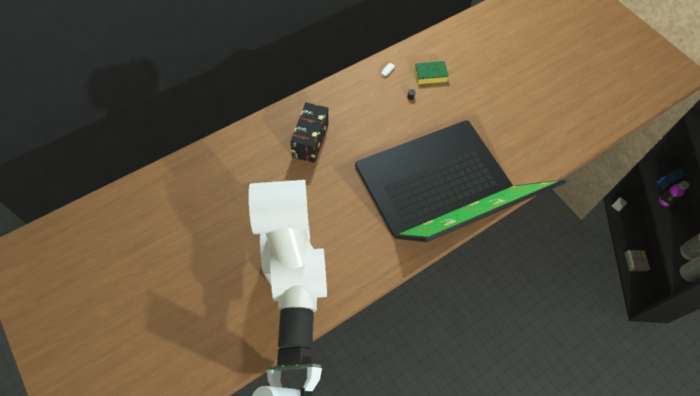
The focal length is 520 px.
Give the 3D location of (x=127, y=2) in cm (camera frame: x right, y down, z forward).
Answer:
(-57.3, -50.2, 135.1)

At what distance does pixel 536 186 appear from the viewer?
1172mm

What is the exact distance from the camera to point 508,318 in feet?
6.965

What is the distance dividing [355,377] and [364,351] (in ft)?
0.335

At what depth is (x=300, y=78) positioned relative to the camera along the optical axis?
2.010m

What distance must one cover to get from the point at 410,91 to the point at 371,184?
308mm

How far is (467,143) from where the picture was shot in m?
1.374

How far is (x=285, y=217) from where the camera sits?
948mm

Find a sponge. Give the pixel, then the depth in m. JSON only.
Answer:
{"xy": [431, 72], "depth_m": 1.465}

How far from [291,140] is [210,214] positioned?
26.5 cm

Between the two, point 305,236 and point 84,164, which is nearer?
point 305,236

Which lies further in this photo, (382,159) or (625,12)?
(625,12)

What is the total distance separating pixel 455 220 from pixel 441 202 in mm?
173

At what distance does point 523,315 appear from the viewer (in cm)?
213.1

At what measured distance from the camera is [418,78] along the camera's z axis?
1.456 metres

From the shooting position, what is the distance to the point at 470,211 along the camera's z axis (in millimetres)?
1160

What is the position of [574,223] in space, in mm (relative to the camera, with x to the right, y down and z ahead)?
(1001, 112, 2337)

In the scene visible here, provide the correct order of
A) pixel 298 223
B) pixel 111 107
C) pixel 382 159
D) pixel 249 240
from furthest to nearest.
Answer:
pixel 111 107
pixel 382 159
pixel 249 240
pixel 298 223

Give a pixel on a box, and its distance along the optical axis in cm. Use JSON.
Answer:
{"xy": [309, 132], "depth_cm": 129.8}

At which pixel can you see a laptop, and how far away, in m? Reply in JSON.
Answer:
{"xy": [441, 183], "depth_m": 1.313}
